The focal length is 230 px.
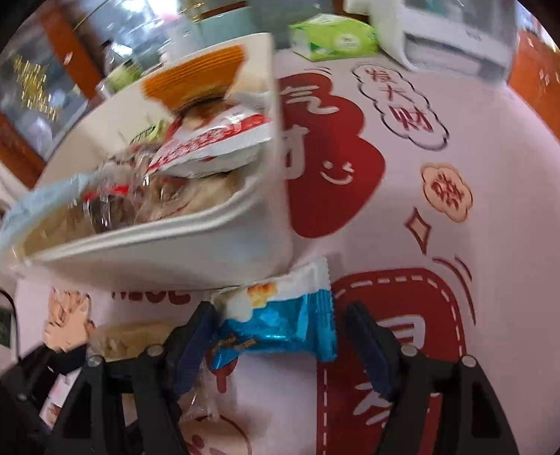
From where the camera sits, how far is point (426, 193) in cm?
14.7

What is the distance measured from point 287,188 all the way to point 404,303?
0.378ft

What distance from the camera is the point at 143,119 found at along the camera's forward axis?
250 mm

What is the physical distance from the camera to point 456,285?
0.110m

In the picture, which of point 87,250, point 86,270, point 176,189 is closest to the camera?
point 87,250

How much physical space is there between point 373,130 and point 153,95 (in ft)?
0.605

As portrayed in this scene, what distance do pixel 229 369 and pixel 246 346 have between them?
31mm

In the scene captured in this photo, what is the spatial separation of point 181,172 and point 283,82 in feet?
0.743

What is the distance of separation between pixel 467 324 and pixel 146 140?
360 millimetres

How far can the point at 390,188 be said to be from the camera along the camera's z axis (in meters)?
0.154

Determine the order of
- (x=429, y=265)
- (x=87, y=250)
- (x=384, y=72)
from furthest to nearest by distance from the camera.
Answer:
(x=384, y=72) → (x=429, y=265) → (x=87, y=250)

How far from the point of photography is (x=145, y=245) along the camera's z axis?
7.0 centimetres

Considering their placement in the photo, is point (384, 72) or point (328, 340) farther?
point (384, 72)

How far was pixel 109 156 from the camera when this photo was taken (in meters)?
0.282

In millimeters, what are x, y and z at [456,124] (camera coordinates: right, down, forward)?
(200, -123, 181)

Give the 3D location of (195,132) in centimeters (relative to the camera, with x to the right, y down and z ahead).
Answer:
(-5.2, -5.9, 12.4)

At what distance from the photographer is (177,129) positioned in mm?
129

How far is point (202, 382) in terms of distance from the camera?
111 millimetres

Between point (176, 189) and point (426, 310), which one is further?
point (176, 189)

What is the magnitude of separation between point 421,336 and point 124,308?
0.217 metres

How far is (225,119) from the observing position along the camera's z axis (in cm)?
12.3

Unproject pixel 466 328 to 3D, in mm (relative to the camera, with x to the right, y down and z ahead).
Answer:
(117, 60, 95)
